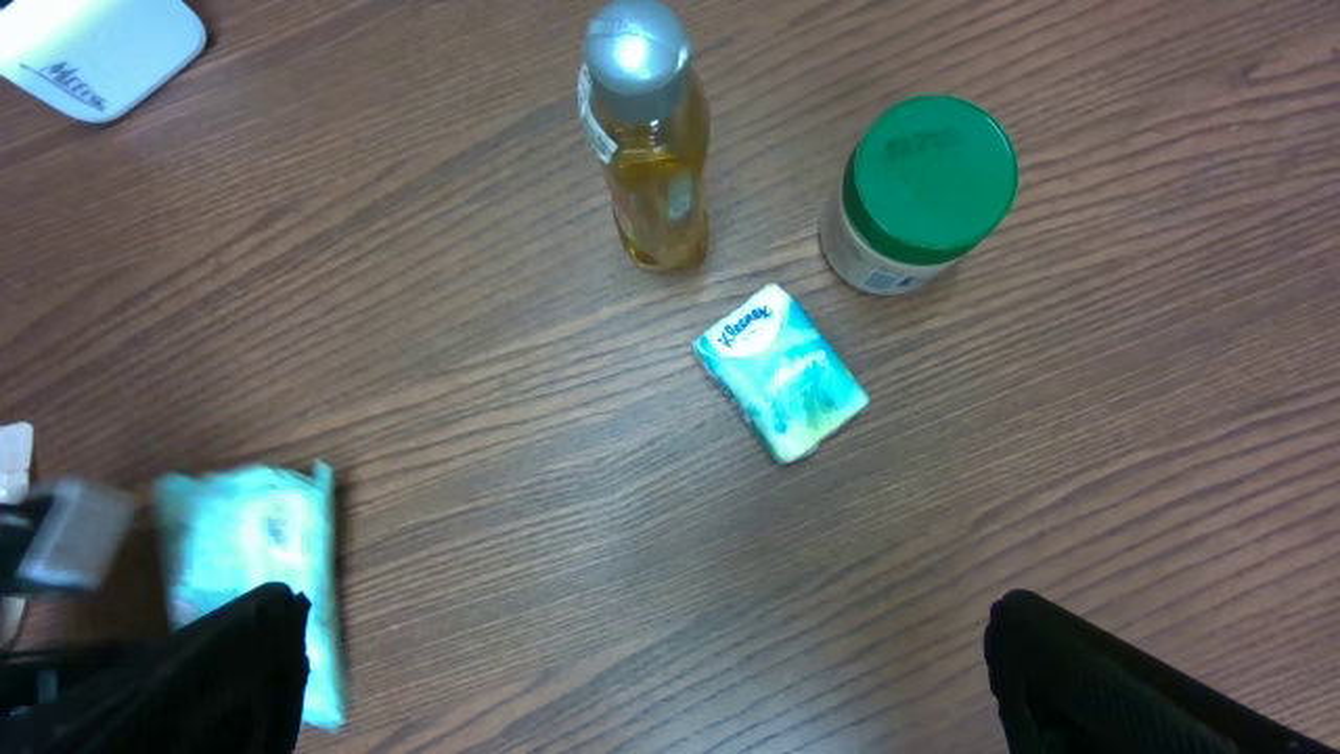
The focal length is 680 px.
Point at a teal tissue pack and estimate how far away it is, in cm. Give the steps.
Location: (769, 359)
Endpoints: (733, 312), (826, 434)
Apparent span = sqrt((826 - 733)^2 + (434 - 312)^2) = 153 px
Actual span ≈ 7.2 cm
Depth = focal length * actual span / apparent span = 680 * 7.2 / 153 = 32.0 cm
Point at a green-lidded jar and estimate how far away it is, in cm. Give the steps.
Location: (928, 187)
Endpoints: (860, 141), (970, 251)
Apparent span = sqrt((970 - 860)^2 + (251 - 141)^2) = 156 px
Actual span ≈ 6.2 cm
Depth = focal length * actual span / apparent span = 680 * 6.2 / 156 = 27.0 cm
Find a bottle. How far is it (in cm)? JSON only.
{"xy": [639, 91], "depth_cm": 20.3}
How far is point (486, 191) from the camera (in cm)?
36.7
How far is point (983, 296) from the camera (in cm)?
34.7
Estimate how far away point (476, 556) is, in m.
0.346
